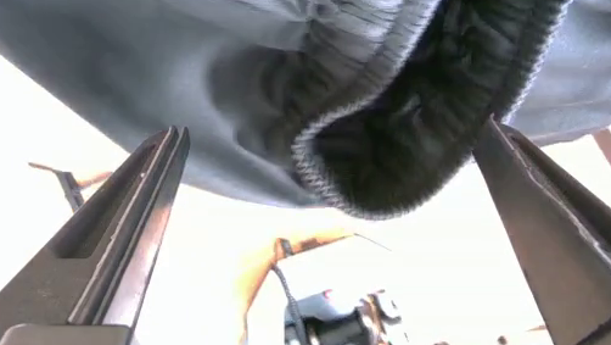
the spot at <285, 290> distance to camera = 103cm
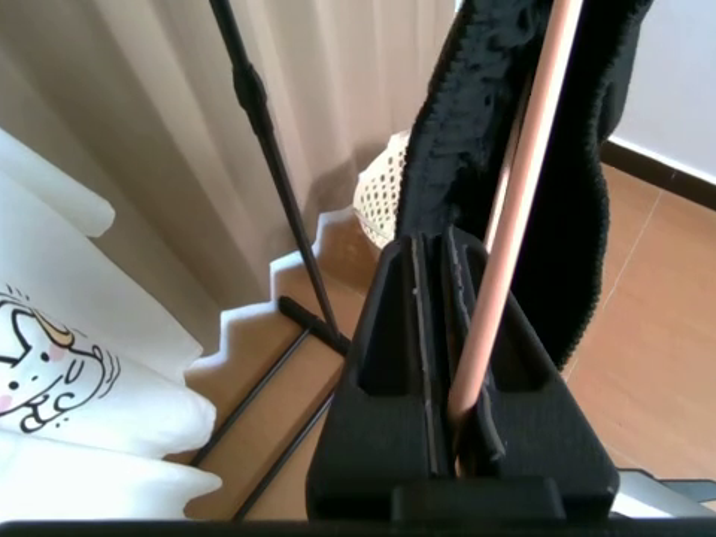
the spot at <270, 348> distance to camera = 129cm
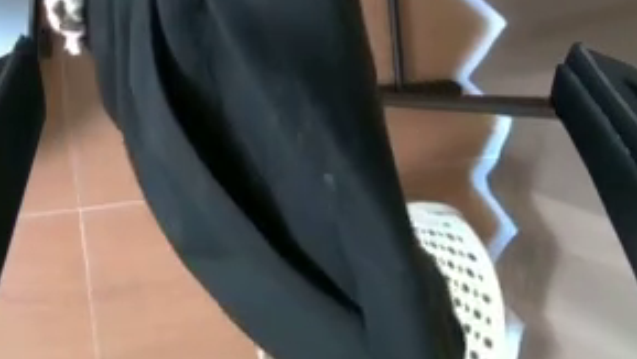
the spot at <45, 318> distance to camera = 124cm
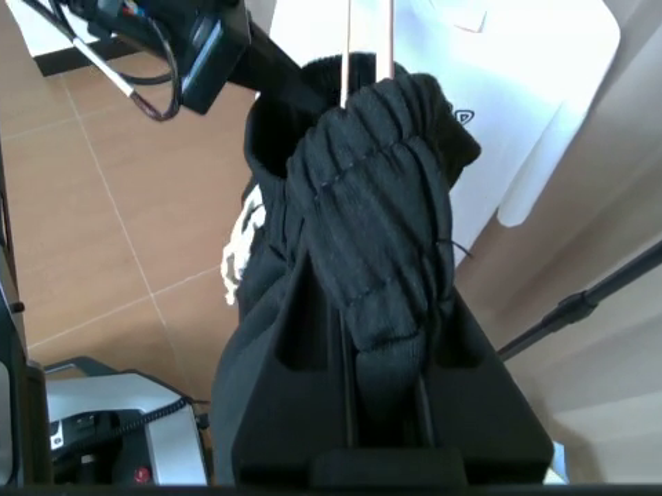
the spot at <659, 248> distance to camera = 45cm
